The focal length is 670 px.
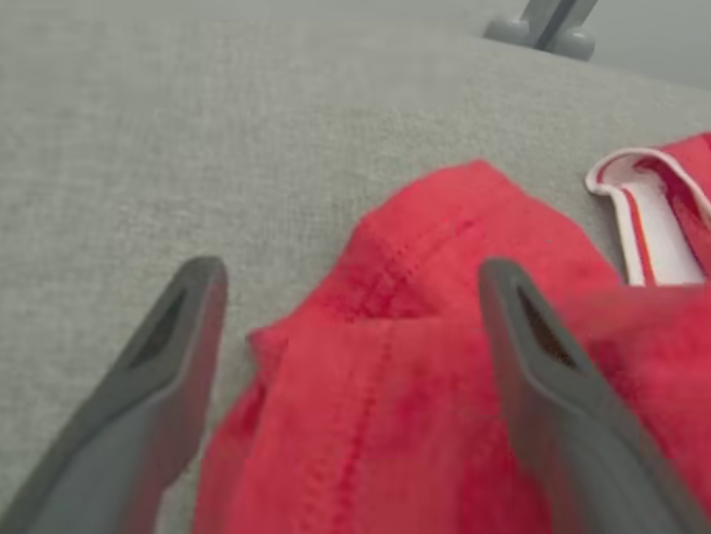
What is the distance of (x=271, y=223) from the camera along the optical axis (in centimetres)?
17.7

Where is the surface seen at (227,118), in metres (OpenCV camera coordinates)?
(-0.039, -0.045, 0.202)

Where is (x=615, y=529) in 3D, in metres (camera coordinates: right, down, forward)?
(0.026, 0.026, 0.066)

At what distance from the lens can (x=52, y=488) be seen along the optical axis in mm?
68

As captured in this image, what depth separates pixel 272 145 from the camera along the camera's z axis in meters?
0.20

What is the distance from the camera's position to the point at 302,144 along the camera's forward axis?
7.95 inches

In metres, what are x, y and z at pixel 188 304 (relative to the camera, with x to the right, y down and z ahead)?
(-0.023, 0.005, 0.092)

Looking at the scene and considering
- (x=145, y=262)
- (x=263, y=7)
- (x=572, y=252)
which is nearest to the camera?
(x=145, y=262)

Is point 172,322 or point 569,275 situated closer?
point 172,322

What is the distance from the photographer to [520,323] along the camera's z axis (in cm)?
9.0

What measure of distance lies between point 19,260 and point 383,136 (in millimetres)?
113

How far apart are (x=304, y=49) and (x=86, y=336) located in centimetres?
14.1

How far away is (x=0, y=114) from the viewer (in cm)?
17.9

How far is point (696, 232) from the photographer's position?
20.8 centimetres

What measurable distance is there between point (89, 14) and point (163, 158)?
76 mm

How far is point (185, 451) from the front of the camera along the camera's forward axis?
3.32 inches

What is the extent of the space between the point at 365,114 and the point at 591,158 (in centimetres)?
8.5

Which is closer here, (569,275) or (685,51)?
(569,275)

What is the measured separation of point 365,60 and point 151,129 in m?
0.09

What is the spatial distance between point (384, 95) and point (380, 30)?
0.05 m

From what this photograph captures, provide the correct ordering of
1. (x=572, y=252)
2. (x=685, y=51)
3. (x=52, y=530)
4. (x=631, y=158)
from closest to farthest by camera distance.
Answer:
(x=52, y=530) < (x=572, y=252) < (x=631, y=158) < (x=685, y=51)

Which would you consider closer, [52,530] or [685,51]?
[52,530]

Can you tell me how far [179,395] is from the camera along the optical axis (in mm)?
81
